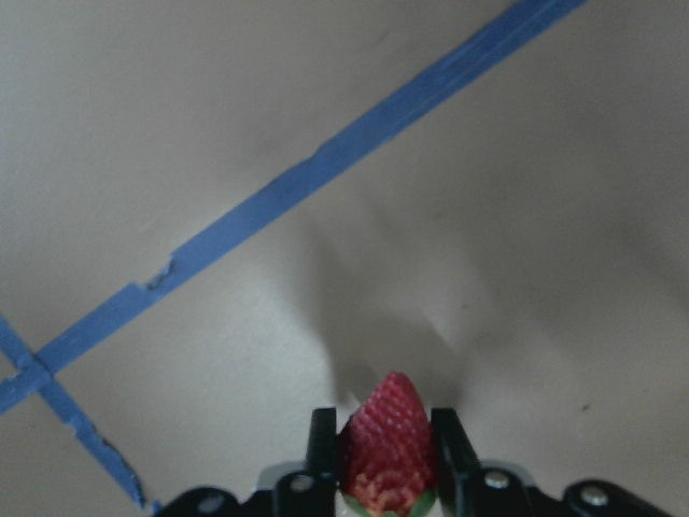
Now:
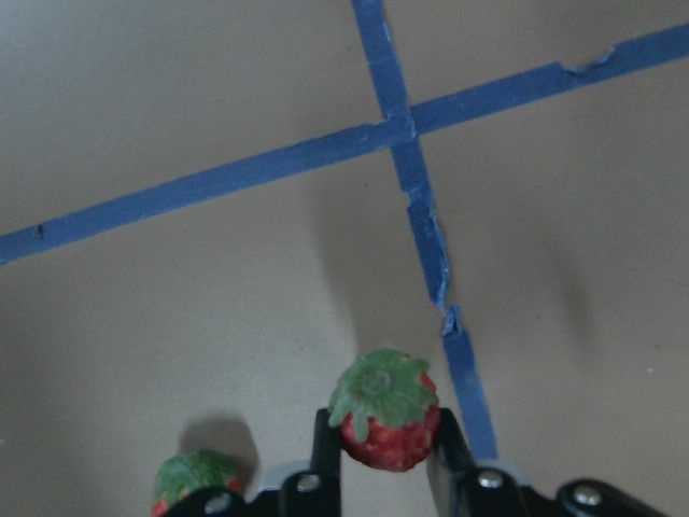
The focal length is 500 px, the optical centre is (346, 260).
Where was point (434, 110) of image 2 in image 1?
[54, 352]
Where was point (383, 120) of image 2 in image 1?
[19, 371]
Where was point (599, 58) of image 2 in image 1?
[163, 270]
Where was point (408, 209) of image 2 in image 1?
[77, 436]
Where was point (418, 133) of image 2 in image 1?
[51, 373]
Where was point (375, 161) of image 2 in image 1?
[30, 405]
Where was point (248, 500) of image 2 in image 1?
on the gripper
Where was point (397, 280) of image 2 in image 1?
[98, 493]
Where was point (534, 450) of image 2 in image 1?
out of view
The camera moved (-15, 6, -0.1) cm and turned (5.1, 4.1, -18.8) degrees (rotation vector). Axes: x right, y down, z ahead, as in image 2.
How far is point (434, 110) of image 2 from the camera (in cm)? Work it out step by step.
Match in image 1: (54, 352)
Lens distortion: small
Corrected for the turn = (54, 352) rotated by (-5.1, -4.1, 18.8) degrees = (-22, 292)
Disparity in x = -22 − 434 = -456 px
Pixels from centre = -22 − 346 = -368 px
Depth = (focal length × move right − pixels from centre × move ahead) ÷ disparity = (500 × (-15) − (-368) × (-0.1)) ÷ (-456) = (-7500 − 36.8) ÷ (-456) = -7536.8 ÷ (-456) = 16.5 cm
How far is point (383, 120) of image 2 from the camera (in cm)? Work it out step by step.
Match in image 1: (19, 371)
Lens distortion: small
Corrected for the turn = (19, 371) rotated by (-5.1, -4.1, 18.8) degrees = (-67, 299)
Disparity in x = -67 − 383 = -450 px
Pixels from centre = -67 − 346 = -413 px
Depth = (focal length × move right − pixels from centre × move ahead) ÷ disparity = (500 × (-15) − (-413) × (-0.1)) ÷ (-450) = (-7500 − 41.3) ÷ (-450) = -7541.3 ÷ (-450) = 16.8 cm
